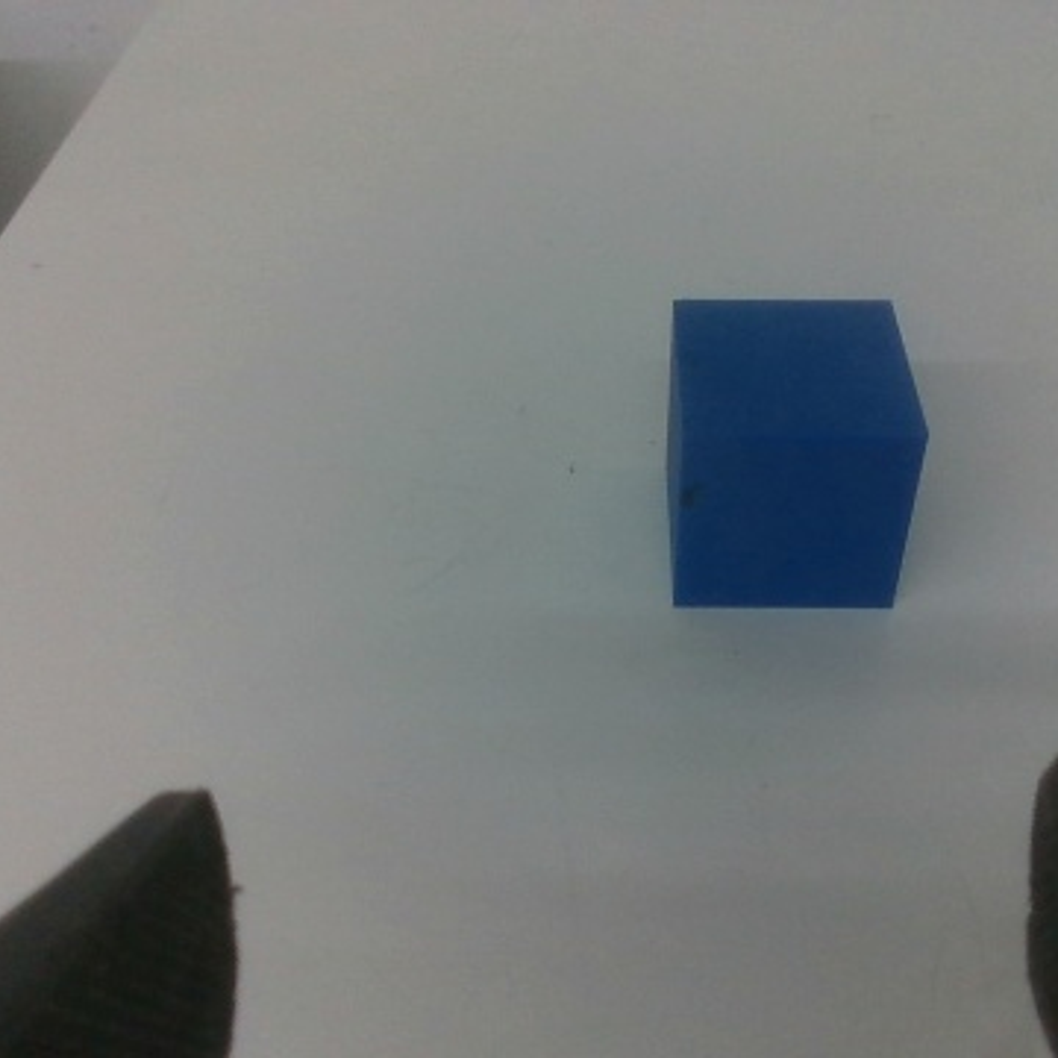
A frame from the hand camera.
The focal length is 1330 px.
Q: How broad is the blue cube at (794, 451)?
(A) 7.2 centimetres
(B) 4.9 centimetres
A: B
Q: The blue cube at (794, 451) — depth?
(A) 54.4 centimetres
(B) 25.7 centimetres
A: B
